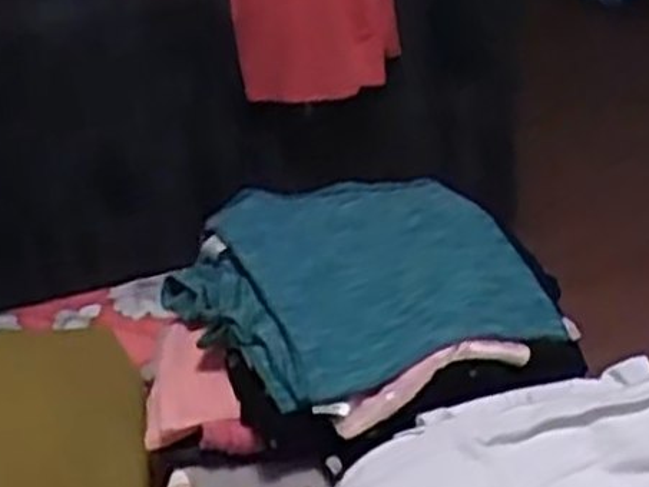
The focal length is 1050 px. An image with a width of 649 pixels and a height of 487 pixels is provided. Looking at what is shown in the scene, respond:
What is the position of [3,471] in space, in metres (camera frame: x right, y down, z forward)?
(-0.259, 0.185, 0.886)

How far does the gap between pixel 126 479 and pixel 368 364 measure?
29.1cm

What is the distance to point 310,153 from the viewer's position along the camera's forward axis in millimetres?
1350

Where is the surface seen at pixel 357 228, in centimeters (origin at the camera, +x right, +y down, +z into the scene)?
(2.7, -1.2, 87.3)

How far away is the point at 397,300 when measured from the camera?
2.608 ft

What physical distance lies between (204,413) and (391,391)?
0.142 meters

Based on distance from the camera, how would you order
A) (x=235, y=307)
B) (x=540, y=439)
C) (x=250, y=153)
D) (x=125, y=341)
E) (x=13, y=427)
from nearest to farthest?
(x=540, y=439), (x=235, y=307), (x=13, y=427), (x=125, y=341), (x=250, y=153)

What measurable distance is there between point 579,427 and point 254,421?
0.223 meters

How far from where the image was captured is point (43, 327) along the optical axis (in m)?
1.007

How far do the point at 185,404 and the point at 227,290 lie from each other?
3.54 inches

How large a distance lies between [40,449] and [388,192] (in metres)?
0.363

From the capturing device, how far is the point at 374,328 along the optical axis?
0.777 metres

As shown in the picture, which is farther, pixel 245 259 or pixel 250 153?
pixel 250 153

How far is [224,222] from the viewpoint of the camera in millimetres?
862

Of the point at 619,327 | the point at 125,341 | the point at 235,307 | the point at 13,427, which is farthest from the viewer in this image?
the point at 619,327

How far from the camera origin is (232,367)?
2.605 ft

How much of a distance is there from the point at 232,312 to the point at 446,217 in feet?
0.670

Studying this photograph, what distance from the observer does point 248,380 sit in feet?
2.486

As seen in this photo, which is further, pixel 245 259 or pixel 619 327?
pixel 619 327

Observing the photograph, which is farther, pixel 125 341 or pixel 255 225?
pixel 125 341

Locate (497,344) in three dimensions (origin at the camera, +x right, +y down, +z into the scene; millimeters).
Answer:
(126, 74, 763)

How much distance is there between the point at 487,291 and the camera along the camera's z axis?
31.52 inches

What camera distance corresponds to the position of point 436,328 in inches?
30.32
